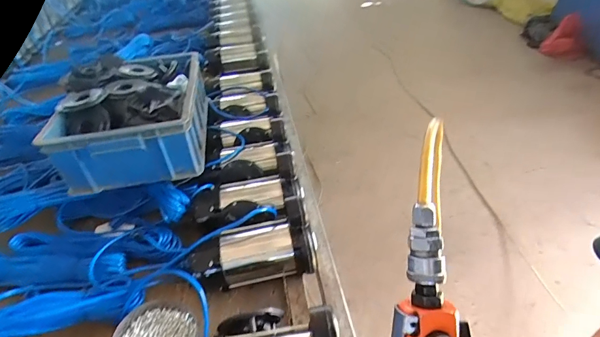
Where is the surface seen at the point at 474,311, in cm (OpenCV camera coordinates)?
(75.4, 61.6, 157.1)

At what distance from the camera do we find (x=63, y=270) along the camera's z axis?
0.749m

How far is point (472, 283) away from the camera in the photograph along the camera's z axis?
1673 mm

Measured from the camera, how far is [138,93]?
844 mm

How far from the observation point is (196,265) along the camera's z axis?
2.228 ft

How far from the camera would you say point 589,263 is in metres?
1.646

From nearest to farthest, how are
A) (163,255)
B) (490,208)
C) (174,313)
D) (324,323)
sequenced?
(324,323) → (174,313) → (163,255) → (490,208)

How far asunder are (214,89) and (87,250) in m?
0.637

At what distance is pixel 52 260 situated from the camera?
76.1cm

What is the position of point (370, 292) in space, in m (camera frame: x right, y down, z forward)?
(0.309, 0.540, 1.589)

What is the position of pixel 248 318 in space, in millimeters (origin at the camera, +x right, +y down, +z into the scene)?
(-81, 235, 570)

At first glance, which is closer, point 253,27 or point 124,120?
point 124,120

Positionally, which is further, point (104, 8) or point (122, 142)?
point (104, 8)

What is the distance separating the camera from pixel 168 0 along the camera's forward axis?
2178mm

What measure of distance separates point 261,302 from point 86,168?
457 mm

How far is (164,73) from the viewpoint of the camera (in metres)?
0.977

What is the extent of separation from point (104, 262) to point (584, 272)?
6.242 feet

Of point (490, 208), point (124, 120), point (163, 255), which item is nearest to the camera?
point (163, 255)

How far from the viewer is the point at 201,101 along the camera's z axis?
1.036m

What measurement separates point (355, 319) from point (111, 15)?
6.891ft

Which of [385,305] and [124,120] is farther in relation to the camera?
[385,305]

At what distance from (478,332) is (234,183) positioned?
4.150ft

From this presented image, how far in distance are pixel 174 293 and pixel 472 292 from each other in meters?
1.402
